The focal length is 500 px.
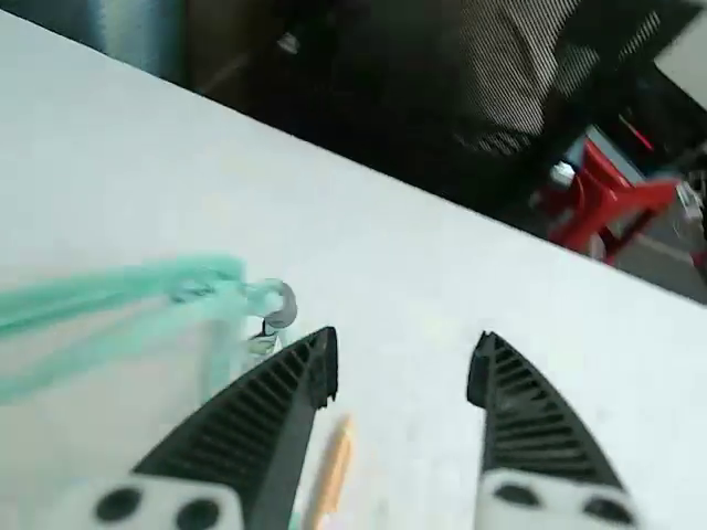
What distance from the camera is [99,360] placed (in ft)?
1.064

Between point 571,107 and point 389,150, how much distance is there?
0.264 meters

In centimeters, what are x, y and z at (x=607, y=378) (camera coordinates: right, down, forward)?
(20.6, 9.6, 42.7)

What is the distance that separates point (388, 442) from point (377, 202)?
0.221 m

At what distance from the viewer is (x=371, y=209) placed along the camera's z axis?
46.3 cm

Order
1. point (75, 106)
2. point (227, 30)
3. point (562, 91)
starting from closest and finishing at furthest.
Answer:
point (75, 106) → point (562, 91) → point (227, 30)

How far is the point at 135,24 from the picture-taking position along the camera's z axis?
103.6 cm

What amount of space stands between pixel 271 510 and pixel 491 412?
4.6cm

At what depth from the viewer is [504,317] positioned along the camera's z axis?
43.6 centimetres

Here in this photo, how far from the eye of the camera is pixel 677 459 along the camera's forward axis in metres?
0.397

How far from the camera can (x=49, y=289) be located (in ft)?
1.124

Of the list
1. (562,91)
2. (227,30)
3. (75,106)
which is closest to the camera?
(75,106)

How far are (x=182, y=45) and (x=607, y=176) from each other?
3.445ft

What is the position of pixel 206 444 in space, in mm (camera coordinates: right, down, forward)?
(-28, 31, 87)

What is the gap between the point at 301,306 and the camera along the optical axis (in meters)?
0.387

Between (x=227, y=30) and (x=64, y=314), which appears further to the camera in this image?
(x=227, y=30)

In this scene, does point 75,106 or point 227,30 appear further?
point 227,30

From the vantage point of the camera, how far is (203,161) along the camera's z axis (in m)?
0.444

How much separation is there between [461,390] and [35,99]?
1.448 ft

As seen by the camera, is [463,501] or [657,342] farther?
[657,342]

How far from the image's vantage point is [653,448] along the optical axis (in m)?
0.398

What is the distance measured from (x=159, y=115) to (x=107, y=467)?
31.4 centimetres

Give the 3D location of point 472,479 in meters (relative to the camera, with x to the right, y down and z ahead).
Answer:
(0.073, 0.148, 0.345)
